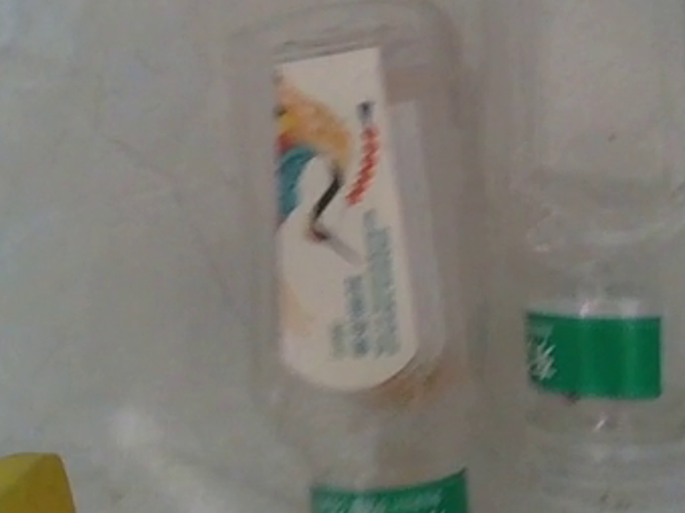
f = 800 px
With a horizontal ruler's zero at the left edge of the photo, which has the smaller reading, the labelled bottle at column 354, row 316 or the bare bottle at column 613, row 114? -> the labelled bottle
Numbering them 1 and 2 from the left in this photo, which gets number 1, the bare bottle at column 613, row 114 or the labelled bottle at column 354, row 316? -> the labelled bottle
